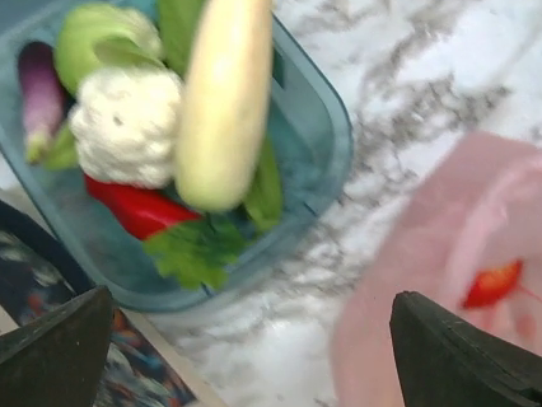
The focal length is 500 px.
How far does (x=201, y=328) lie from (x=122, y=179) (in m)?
0.151

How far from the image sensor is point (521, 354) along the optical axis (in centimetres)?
9.2

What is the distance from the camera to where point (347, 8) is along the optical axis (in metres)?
0.511

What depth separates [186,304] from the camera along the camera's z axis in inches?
14.83

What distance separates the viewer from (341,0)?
514 millimetres

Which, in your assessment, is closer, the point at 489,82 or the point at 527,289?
the point at 527,289

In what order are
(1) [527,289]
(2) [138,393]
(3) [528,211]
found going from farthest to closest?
(1) [527,289], (2) [138,393], (3) [528,211]

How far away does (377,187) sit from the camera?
0.465 m

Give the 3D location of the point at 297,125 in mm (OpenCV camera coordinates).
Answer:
(25, -74, 485)

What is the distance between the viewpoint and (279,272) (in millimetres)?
457

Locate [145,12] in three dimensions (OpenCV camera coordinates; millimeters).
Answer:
(-129, -197, 529)

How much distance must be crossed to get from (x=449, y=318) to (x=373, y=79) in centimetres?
40.9

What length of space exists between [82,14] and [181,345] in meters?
0.305

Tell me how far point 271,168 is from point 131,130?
0.124 meters

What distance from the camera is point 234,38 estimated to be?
14.48 inches

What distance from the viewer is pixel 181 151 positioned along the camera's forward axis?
38.6cm

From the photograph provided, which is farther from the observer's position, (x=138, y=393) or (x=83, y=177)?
(x=83, y=177)

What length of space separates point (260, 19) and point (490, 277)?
25.6cm

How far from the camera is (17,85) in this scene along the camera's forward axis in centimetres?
52.8

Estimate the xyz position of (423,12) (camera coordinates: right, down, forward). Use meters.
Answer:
(0.149, -0.187, 0.501)

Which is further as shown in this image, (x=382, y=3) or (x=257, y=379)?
(x=382, y=3)

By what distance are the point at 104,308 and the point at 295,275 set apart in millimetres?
324

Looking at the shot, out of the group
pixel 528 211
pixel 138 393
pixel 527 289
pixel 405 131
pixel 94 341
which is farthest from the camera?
pixel 405 131
